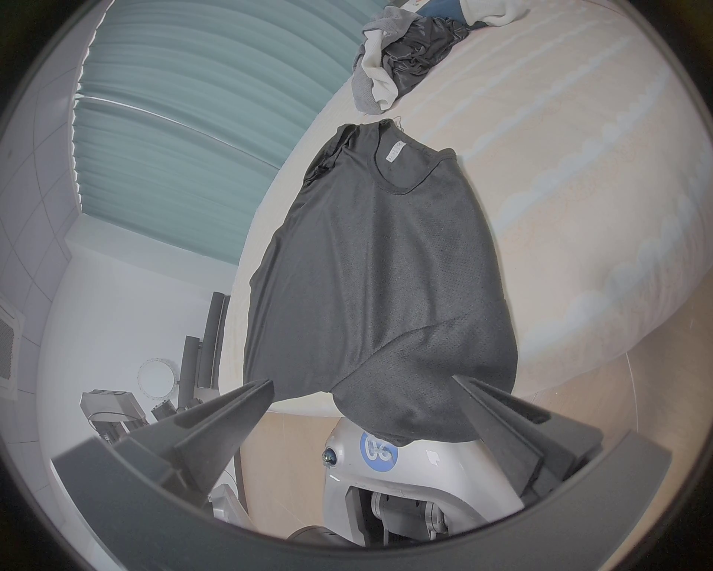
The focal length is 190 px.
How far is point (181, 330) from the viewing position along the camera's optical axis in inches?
70.98

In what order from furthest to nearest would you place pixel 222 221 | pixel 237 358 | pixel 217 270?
pixel 217 270, pixel 222 221, pixel 237 358

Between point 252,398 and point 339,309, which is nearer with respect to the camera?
point 252,398

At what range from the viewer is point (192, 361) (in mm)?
1715

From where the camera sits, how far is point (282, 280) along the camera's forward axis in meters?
0.384

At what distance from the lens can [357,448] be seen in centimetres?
32.5

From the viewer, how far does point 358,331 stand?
7.06 inches

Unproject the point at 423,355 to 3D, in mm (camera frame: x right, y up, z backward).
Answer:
(46, -47, -122)

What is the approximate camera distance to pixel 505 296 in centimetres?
9.9

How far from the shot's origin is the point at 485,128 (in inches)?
5.08

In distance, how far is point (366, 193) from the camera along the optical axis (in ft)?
0.784

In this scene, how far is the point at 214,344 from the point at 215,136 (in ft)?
7.153

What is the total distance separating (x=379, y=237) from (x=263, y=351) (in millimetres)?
337

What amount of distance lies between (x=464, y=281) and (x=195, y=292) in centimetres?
287.0

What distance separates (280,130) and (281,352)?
5.653ft

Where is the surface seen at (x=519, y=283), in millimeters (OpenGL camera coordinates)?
(98, 1, -94)

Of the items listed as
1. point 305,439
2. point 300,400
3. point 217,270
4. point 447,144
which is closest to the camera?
point 447,144

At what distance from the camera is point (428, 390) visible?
4.56 inches

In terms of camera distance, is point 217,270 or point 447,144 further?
point 217,270

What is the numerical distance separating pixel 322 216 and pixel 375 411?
295 millimetres

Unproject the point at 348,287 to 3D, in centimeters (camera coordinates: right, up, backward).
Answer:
(-0.7, -0.2, -21.2)

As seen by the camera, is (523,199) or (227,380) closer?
(523,199)

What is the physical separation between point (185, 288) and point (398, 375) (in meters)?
2.854
